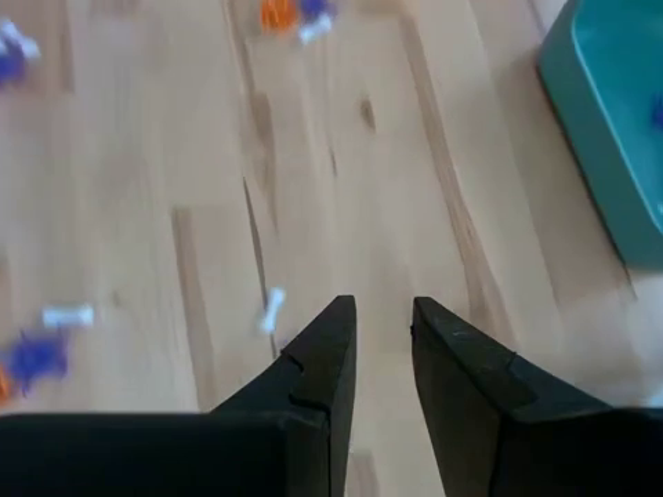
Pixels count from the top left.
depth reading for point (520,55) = 30.5 cm
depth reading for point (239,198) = 26.6 cm
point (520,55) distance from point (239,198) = 21.6 cm
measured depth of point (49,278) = 24.7 cm
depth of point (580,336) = 27.0 cm
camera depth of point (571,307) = 27.3 cm
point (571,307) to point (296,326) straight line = 17.1 cm
